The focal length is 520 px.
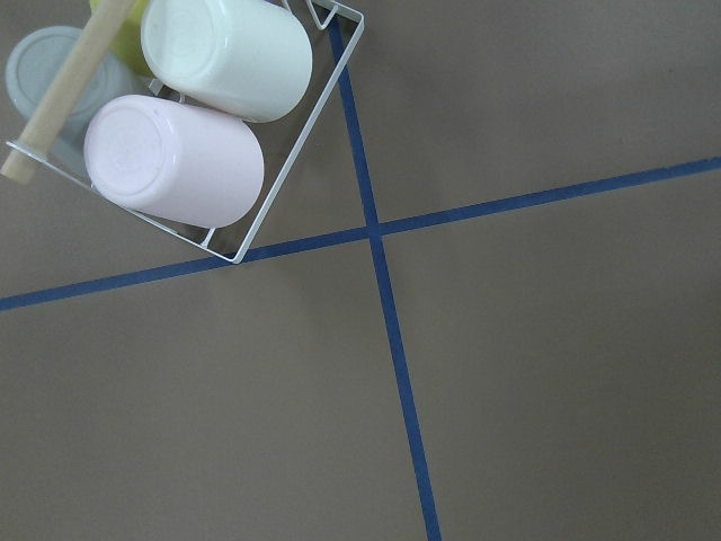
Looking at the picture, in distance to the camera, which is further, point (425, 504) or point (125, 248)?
point (125, 248)

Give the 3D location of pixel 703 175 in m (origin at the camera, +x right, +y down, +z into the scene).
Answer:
(0.267, -0.077, 0.407)

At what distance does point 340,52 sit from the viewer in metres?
0.43

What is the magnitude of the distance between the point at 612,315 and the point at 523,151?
0.14 meters

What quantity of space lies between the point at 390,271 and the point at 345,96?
148 millimetres

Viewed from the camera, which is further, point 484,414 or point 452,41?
point 452,41

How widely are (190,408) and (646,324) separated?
35.4 cm

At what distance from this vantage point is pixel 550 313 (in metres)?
0.40

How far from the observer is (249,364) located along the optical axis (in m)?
0.41

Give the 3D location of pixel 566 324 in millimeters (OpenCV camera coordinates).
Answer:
(156, 38, 399)

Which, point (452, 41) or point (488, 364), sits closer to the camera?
point (488, 364)

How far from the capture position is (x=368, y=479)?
394 millimetres

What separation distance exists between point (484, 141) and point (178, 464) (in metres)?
0.35

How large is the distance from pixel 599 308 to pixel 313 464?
248mm

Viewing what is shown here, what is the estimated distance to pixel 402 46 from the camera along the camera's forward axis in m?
0.43

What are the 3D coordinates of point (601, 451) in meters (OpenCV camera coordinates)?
(0.178, 0.132, 0.388)

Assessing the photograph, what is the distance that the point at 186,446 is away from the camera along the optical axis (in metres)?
0.40

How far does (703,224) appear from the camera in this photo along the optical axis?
1.320 ft

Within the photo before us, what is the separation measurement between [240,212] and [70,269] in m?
0.19

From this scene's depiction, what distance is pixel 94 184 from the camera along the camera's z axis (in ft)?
0.89

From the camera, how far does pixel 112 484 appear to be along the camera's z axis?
1.321 feet
